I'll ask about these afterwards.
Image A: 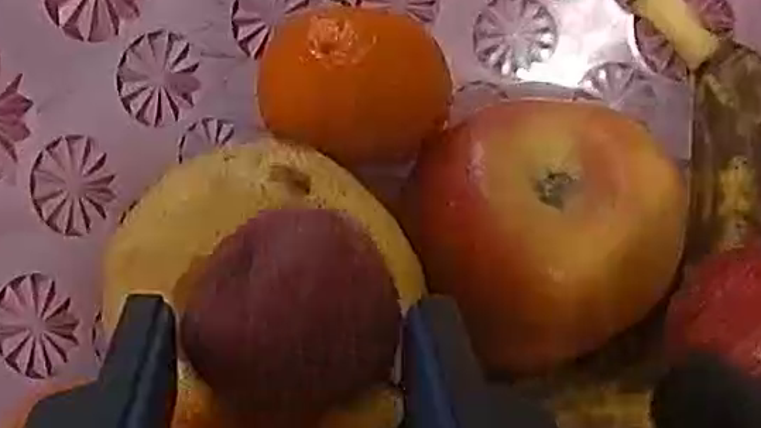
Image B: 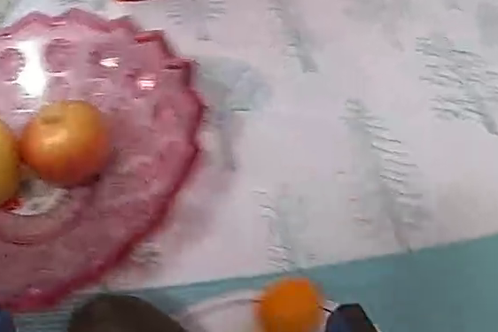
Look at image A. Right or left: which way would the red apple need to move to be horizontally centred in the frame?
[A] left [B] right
A
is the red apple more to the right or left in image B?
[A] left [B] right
A
